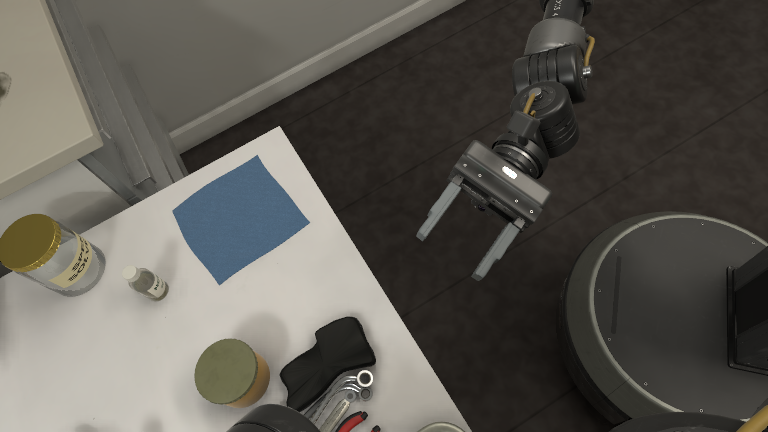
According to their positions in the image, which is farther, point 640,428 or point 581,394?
point 581,394

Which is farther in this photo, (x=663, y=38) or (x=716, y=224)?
(x=663, y=38)

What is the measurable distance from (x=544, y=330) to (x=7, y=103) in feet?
4.247

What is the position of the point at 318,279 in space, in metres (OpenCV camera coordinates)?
(-0.098, 0.095, 0.801)

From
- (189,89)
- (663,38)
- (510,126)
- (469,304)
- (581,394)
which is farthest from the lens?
(663,38)

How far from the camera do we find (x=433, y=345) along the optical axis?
148.2 centimetres

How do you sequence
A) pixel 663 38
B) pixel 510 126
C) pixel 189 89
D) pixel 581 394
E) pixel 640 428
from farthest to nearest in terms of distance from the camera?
1. pixel 663 38
2. pixel 189 89
3. pixel 581 394
4. pixel 510 126
5. pixel 640 428

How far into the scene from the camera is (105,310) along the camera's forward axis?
2.691ft

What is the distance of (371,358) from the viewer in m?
0.717

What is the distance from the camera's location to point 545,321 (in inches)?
58.06

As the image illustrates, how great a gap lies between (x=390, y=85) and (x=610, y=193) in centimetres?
82.0

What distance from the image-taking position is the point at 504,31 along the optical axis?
1.952 meters

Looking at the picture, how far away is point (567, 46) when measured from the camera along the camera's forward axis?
69.2 cm

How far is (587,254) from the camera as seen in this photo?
4.354 feet

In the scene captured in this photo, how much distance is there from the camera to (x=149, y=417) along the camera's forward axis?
29.14 inches

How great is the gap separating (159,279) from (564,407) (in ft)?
3.468

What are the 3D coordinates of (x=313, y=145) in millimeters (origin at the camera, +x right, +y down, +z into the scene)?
(-240, -240, 1830)

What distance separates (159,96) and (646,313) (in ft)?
4.883

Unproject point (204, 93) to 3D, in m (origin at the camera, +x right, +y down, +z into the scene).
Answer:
(-0.585, -0.399, 1.752)

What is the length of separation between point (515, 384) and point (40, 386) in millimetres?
1072

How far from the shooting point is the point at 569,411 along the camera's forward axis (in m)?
1.368

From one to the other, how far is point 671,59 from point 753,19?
0.334 m

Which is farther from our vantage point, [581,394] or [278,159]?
[581,394]
